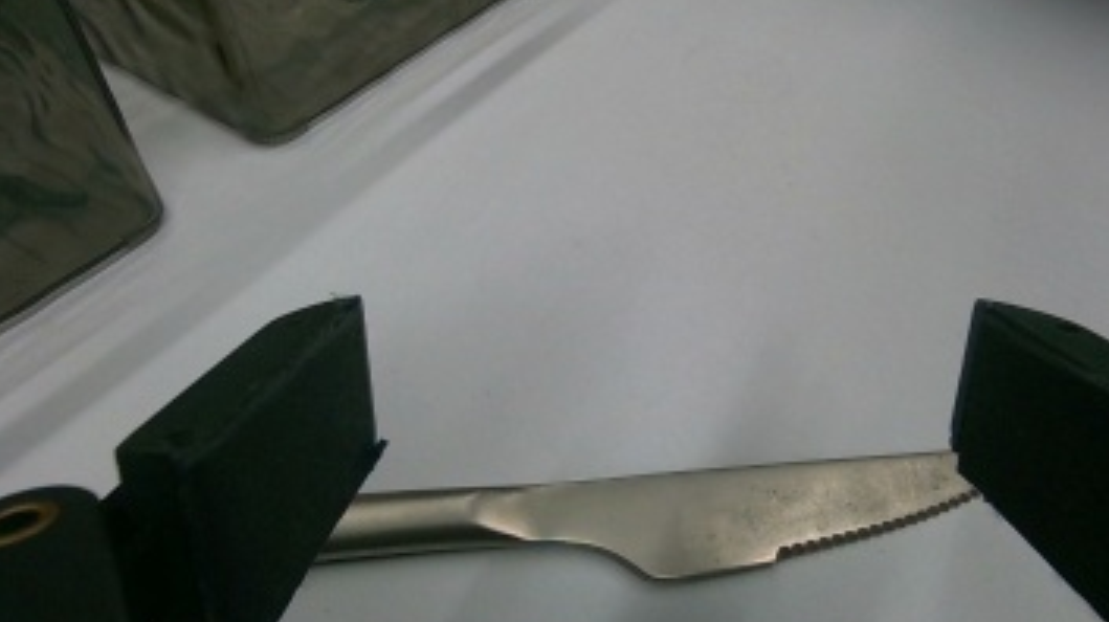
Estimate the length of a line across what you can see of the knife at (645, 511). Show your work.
Physical size ~ 1.9 cm
Endpoints: (643, 476), (650, 576)
Size in pixels = sqrt((650 - 643)**2 + (576 - 476)**2) = 100 px
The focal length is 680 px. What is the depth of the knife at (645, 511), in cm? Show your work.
Distance = focal length * physical size / size in pixels = 680 * 1.9 / 100 = 12.9 cm
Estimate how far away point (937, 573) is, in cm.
13.9
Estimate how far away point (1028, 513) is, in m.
0.08
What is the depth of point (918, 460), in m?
0.15
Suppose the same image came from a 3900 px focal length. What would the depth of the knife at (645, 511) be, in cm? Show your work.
Distance = focal length * physical size / size in pixels = 3900 * 1.9 / 100 = 74.1 cm
